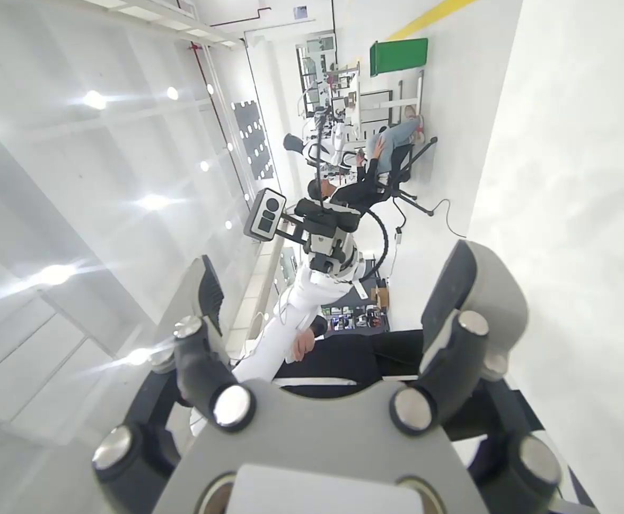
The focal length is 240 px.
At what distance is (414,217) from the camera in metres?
2.850

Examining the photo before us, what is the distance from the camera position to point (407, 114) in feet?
7.864

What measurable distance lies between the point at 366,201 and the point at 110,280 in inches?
170.29

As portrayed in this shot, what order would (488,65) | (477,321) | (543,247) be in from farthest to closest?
(488,65), (543,247), (477,321)

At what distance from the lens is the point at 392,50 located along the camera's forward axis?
6.272 feet

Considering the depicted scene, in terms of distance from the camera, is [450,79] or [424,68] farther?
[424,68]

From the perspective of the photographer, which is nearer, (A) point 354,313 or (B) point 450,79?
(B) point 450,79

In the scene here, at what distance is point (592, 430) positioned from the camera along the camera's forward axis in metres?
0.276

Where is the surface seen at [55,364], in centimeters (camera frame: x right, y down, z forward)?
(-359.4, 149.7, 365.8)

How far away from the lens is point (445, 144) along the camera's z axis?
6.080 feet

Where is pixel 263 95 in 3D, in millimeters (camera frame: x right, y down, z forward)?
(-1213, -4160, 5785)

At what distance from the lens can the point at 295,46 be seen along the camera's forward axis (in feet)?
17.324

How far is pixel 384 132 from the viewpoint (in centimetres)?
212.4

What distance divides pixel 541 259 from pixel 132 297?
5211 mm

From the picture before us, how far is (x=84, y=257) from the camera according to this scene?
12.539 ft

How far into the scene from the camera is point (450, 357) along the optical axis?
64 mm

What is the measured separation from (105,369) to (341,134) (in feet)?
16.640

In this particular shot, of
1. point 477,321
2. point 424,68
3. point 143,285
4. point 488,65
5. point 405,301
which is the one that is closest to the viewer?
point 477,321

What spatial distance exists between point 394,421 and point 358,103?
2.634 metres

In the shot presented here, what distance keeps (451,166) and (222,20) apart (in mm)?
6592

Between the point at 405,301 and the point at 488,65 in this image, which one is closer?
the point at 488,65

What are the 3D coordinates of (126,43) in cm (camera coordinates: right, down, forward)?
(-319.4, -372.1, 400.7)

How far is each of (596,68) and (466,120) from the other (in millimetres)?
1722
